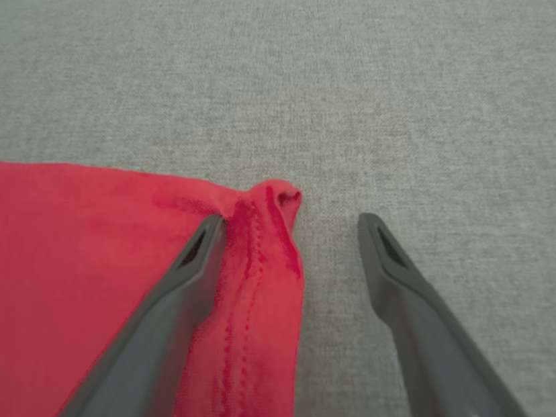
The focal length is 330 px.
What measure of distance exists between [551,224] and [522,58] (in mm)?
86

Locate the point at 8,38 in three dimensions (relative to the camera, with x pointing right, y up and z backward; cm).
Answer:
(-13.7, 8.6, -16.0)

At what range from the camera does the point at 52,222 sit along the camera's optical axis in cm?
10.6

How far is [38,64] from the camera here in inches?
5.83

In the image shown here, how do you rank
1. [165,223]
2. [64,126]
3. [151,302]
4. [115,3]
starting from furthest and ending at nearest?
[115,3] → [64,126] → [165,223] → [151,302]

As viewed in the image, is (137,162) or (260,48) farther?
(260,48)

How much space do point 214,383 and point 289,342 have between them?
0.069ft

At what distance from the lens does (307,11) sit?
6.47 inches

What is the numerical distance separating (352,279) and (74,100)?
131mm

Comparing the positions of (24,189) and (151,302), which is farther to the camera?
(24,189)

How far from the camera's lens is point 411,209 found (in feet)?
0.359

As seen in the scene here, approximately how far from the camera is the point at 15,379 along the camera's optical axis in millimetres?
86

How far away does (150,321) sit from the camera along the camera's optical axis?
7.0 cm

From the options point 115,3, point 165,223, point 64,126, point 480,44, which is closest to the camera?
point 165,223

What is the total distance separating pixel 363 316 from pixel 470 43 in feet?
0.452

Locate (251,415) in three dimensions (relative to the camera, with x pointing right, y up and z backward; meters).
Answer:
(-0.006, -0.050, -0.080)

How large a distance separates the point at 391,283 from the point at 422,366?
2.0 centimetres

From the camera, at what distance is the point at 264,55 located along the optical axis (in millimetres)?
147

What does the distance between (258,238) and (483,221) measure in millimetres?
73

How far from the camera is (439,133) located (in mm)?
124

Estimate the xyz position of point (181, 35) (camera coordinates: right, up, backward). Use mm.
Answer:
(-46, 83, -155)

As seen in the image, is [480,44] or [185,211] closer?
[185,211]

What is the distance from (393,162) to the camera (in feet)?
0.388
